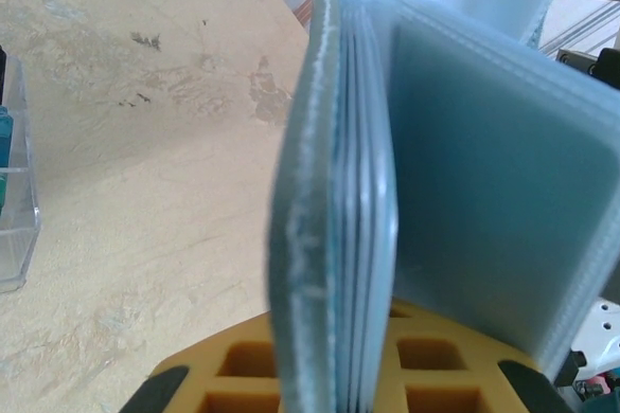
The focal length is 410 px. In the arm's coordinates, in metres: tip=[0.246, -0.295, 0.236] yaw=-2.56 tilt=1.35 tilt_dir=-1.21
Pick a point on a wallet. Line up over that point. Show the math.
Wallet: pixel (462, 178)
Where the gripper would land: (338, 313)
Error right in the picture ≈ -0.013 m, ignoring height (the point only appears right of the landing spot because of the viewpoint)
Error up in the picture ≈ 0.005 m
Picture right, in the arm's axes = (cos(yaw), sin(yaw)) = (cos(-2.56), sin(-2.56)) = (-0.836, -0.549)
Picture up, in the arm's axes = (-sin(yaw), cos(yaw)) = (0.549, -0.836)
Move = error right × picture right + error up × picture up = -0.013 × (-0.836, -0.549) + 0.005 × (0.549, -0.836) = (0.014, 0.003) m
New position = tip + move = (0.246, -0.295) + (0.014, 0.003) = (0.260, -0.292) m
Distance to move = √(0.014² + 0.003²) = 0.014 m
Lined up already (within 0.02 m)? 0.014 < 0.02, so yes
